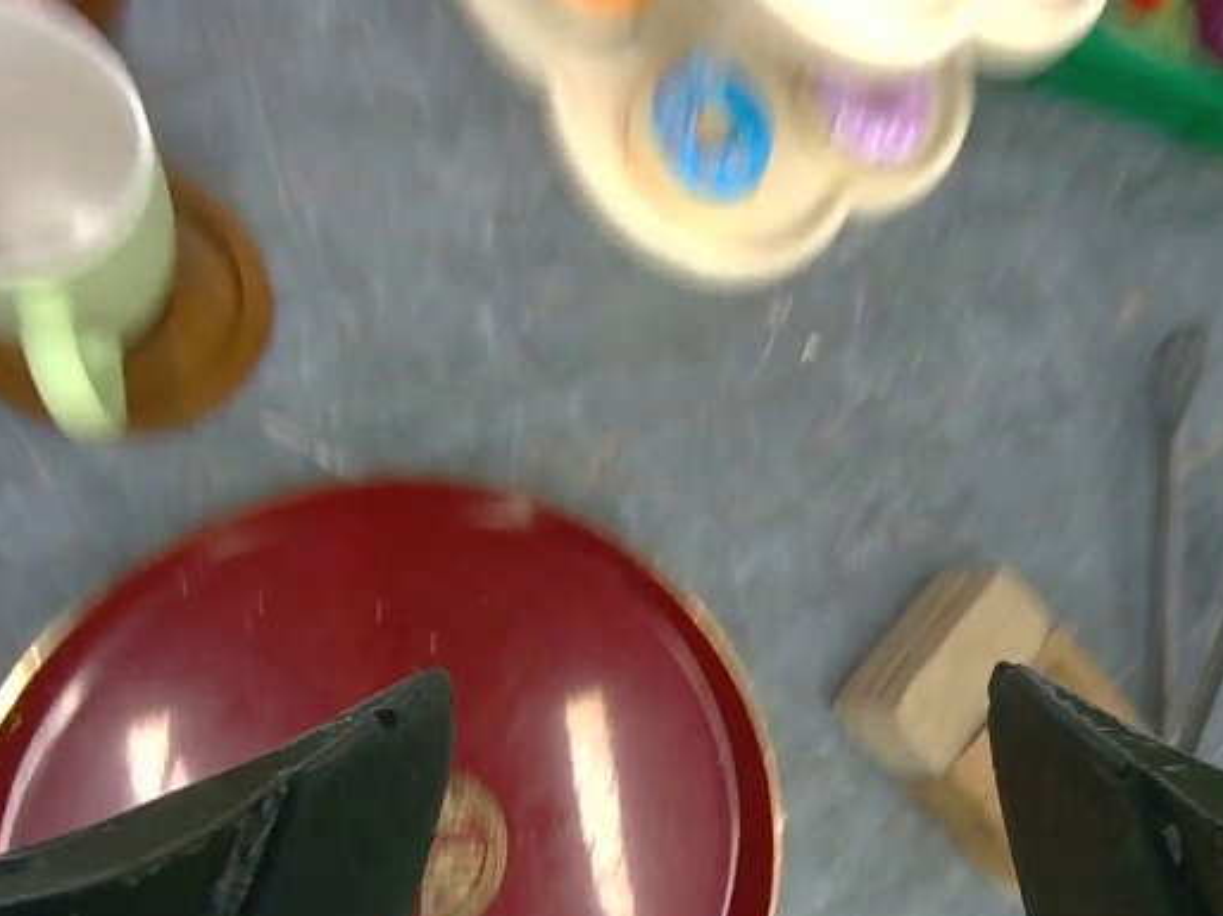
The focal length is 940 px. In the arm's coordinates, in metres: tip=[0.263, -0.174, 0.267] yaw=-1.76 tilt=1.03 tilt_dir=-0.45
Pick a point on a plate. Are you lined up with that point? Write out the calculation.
Plate: pixel (493, 643)
Spot straight below the gripper: (473, 687)
Offset right in the picture ≈ 0.008 m
Offset up in the picture ≈ 0.019 m
Picture right, in the arm's axes = (cos(yaw), sin(yaw)) = (cos(-1.76), sin(-1.76)) = (-0.188, -0.982)
Picture up, in the arm's axes = (-sin(yaw), cos(yaw)) = (0.982, -0.188)
Move = offset right × picture right + offset up × picture up = 0.008 × (-0.188, -0.982) + 0.019 × (0.982, -0.188) = (0.017, -0.011) m
Goal = tip + move = (0.263, -0.174) + (0.017, -0.011) = (0.280, -0.185) m
Distance to move = √(0.017² + (-0.011)²) = 0.02025 m
Lined up (within 0.02 m)? 0.02025 ≥ 0.02, so no
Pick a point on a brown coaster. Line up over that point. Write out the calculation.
Brown coaster: pixel (212, 315)
Spot straight below the gripper: (473, 687)
Offset right in the picture ≈ -0.105 m
Offset up in the picture ≈ 0.142 m
Picture right, in the arm's axes = (cos(yaw), sin(yaw)) = (cos(-1.76), sin(-1.76)) = (-0.188, -0.982)
Picture up, in the arm's axes = (-sin(yaw), cos(yaw)) = (0.982, -0.188)
Move = offset right × picture right + offset up × picture up = -0.105 × (-0.188, -0.982) + 0.142 × (0.982, -0.188) = (0.159, 0.076) m
Goal = tip + move = (0.263, -0.174) + (0.159, 0.076) = (0.422, -0.098) m
Distance to move = √(0.159² + 0.076²) = 0.176 m
Already lined up (within 0.02 m)? 0.176 ≥ 0.02, so no
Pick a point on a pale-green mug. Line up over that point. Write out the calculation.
Pale-green mug: pixel (55, 220)
Spot straight below the gripper: (473, 687)
Offset right in the picture ≈ -0.140 m
Offset up in the picture ≈ 0.140 m
Picture right, in the arm's axes = (cos(yaw), sin(yaw)) = (cos(-1.76), sin(-1.76)) = (-0.188, -0.982)
Picture up, in the arm's axes = (-sin(yaw), cos(yaw)) = (0.982, -0.188)
Move = offset right × picture right + offset up × picture up = -0.140 × (-0.188, -0.982) + 0.140 × (0.982, -0.188) = (0.164, 0.111) m
Goal = tip + move = (0.263, -0.174) + (0.164, 0.111) = (0.427, -0.063) m
Distance to move = √(0.164² + 0.111²) = 0.198 m
Already lined up (within 0.02 m)? 0.198 ≥ 0.02, so no
